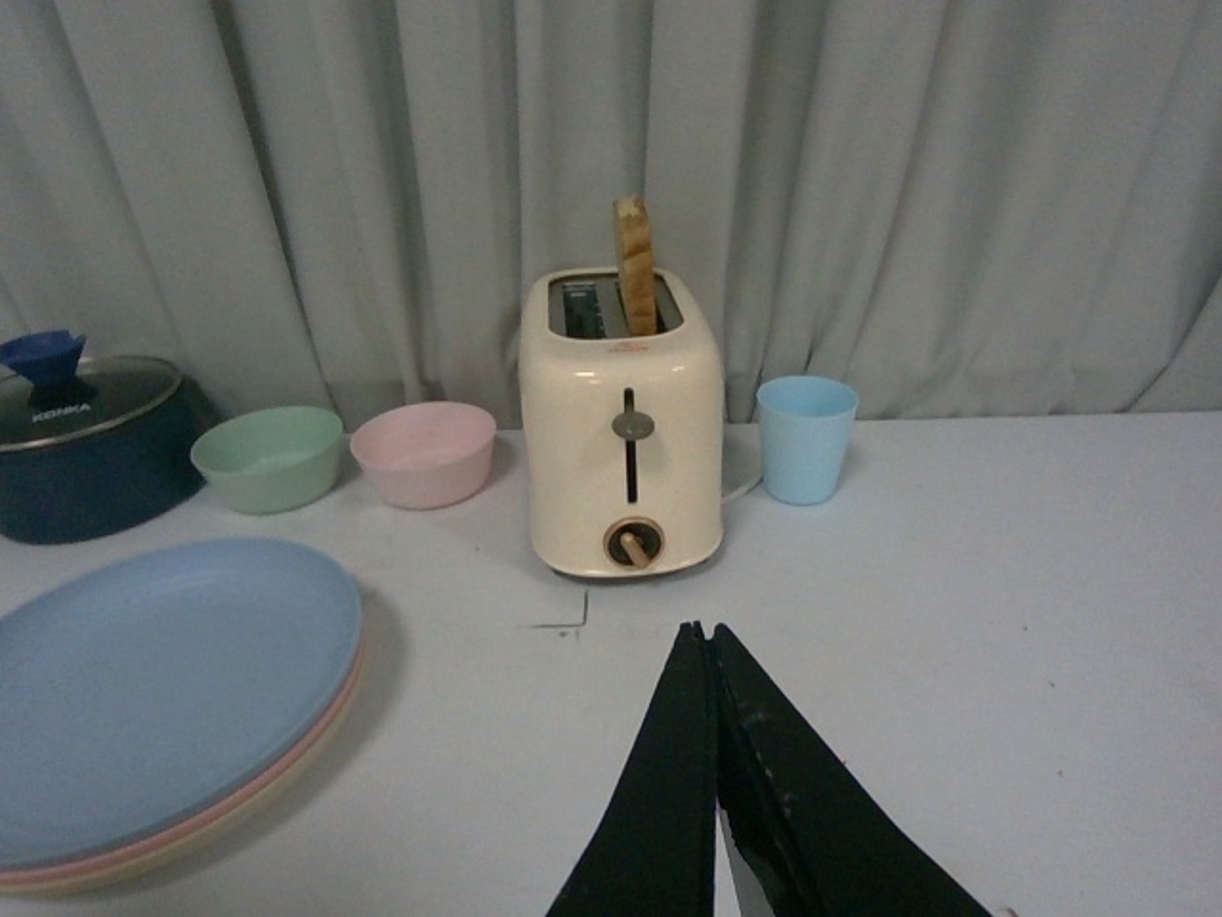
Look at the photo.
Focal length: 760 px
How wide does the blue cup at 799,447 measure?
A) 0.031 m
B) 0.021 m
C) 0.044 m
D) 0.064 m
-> D) 0.064 m
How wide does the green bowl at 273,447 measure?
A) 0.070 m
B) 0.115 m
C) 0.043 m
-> B) 0.115 m
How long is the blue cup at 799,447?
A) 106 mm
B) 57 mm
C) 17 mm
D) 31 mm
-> A) 106 mm
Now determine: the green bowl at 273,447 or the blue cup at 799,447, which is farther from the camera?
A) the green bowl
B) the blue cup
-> A) the green bowl
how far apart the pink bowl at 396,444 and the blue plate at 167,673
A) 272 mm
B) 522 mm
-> A) 272 mm
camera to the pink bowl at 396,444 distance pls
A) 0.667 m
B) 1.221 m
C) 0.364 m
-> A) 0.667 m
